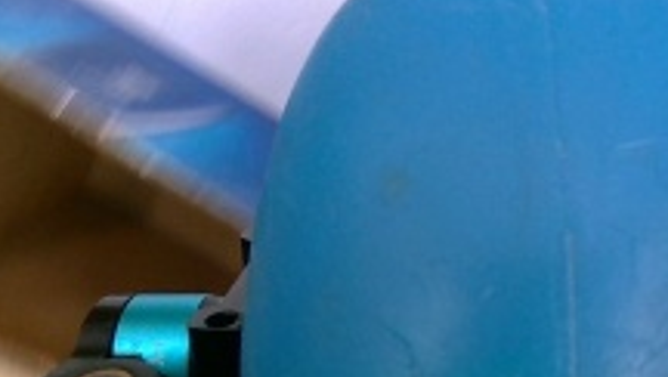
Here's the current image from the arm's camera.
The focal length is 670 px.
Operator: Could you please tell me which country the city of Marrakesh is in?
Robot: Marrakesh is in Morocco.
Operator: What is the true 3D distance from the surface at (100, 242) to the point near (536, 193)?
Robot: 323 mm
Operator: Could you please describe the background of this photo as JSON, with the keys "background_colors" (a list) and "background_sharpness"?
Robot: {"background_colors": ["brown", "blue", "pale lavender-white"], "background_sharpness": "blurry"}
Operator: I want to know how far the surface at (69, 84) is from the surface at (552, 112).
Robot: 222 mm
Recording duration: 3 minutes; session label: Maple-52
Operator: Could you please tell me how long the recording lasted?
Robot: The recording lasted 3 minutes.
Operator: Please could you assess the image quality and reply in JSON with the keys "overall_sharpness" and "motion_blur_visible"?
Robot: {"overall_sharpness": "soft", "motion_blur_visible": true}
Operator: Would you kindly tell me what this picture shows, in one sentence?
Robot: A smooth, rounded blue object fills much of the close-up view, with a black and teal mechanical part at the lower left and brown, blue and pale areas behind.
